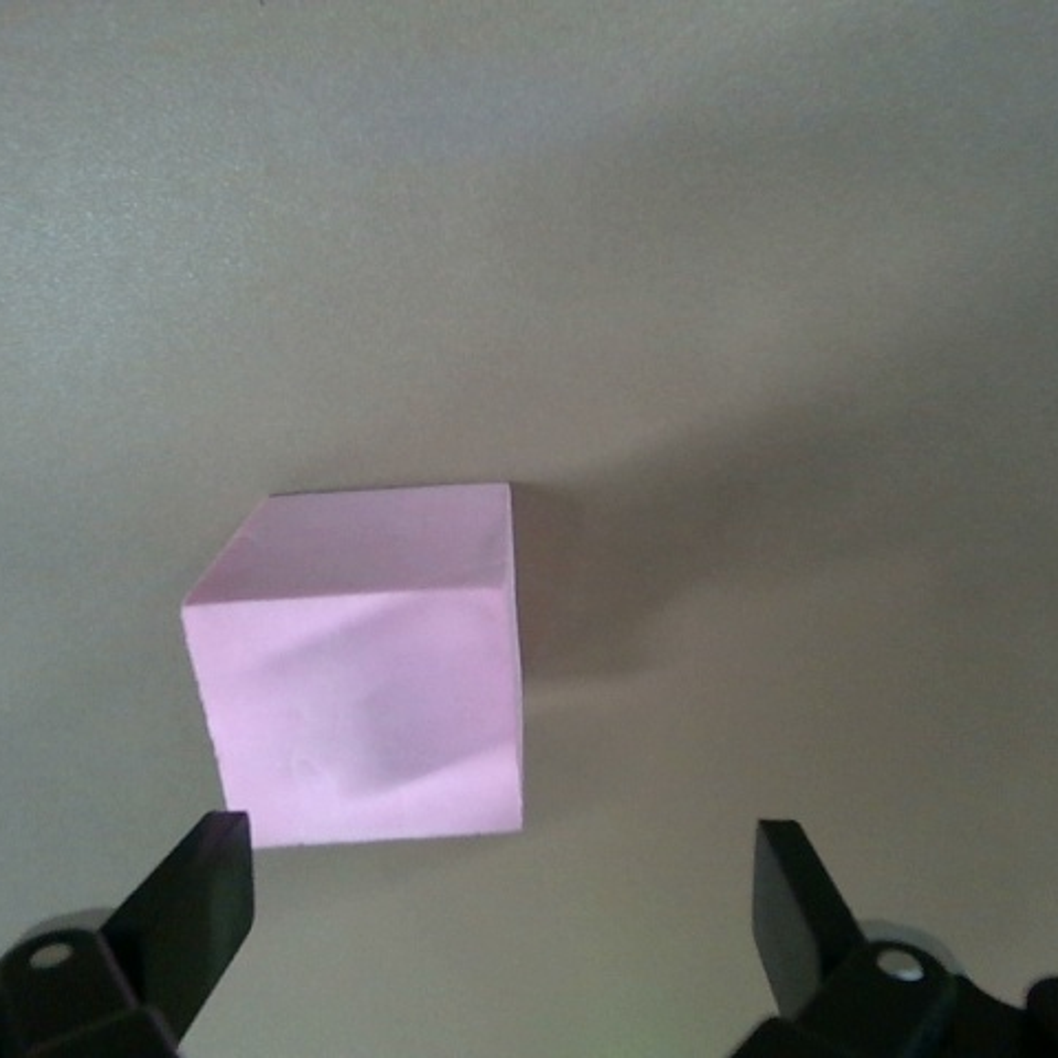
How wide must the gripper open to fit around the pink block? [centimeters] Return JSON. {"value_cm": 6.2}
